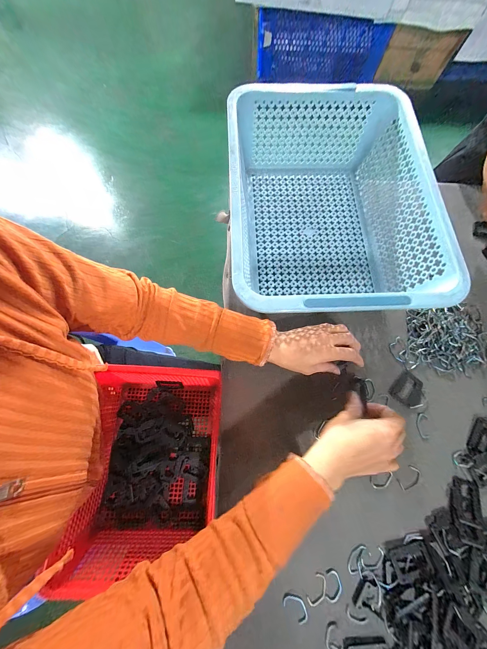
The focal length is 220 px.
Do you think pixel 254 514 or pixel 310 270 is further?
pixel 310 270

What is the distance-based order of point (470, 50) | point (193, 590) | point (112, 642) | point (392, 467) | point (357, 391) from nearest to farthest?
point (112, 642) < point (193, 590) < point (392, 467) < point (357, 391) < point (470, 50)

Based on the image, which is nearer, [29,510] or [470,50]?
[29,510]

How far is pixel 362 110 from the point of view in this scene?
1.315ft

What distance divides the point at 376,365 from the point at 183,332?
1.026ft

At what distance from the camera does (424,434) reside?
0.337 metres

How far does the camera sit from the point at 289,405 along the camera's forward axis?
34.0 cm

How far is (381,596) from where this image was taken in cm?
28.0

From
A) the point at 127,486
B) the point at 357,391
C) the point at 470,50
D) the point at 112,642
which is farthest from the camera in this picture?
the point at 470,50

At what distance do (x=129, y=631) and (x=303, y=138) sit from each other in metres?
0.689

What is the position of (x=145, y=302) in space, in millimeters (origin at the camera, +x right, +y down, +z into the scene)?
(-132, -29, 301)

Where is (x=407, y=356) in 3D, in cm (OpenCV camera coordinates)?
(27.1, 5.3, 36.7)

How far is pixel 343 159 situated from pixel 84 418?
62.9 cm

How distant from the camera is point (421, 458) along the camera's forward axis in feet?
1.074

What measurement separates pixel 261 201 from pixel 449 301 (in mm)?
354

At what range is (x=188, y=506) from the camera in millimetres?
408

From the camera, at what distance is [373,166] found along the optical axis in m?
0.431

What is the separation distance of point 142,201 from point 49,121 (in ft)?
3.835

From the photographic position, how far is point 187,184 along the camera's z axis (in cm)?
129.5

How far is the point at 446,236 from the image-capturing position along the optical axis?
11.66 inches

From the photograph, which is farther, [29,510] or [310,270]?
[310,270]

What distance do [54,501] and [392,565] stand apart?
1.321ft

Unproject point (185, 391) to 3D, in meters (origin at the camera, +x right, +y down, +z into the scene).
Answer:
(-0.120, 0.140, 0.460)
